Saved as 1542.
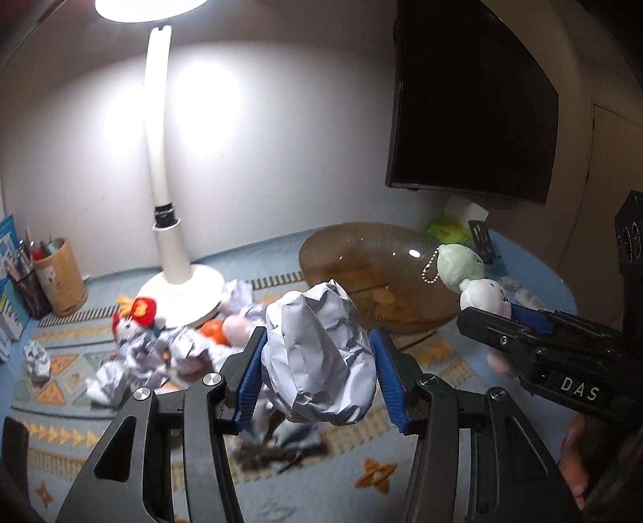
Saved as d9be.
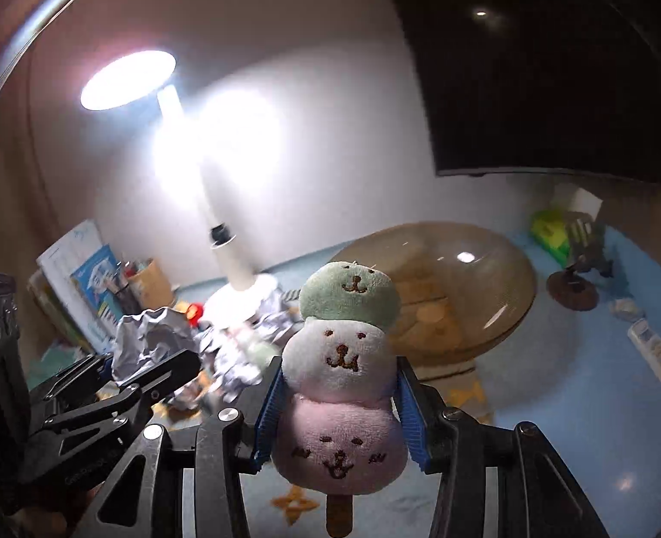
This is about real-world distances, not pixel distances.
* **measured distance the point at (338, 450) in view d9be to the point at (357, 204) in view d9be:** 43.4 centimeters
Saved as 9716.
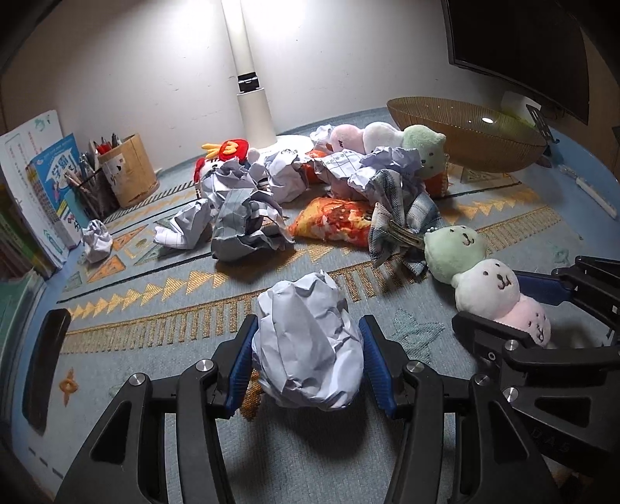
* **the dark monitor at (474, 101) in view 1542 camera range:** 35.5 centimeters
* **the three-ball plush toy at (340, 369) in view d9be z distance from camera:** 9.6 centimeters
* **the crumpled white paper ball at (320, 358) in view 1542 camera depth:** 8.1 centimeters
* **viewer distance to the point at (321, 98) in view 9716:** 38.4 centimeters
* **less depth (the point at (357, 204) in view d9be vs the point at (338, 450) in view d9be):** the point at (338, 450) in view d9be
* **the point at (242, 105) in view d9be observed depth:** 38.7 centimeters
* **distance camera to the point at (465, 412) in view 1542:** 6.1 centimeters
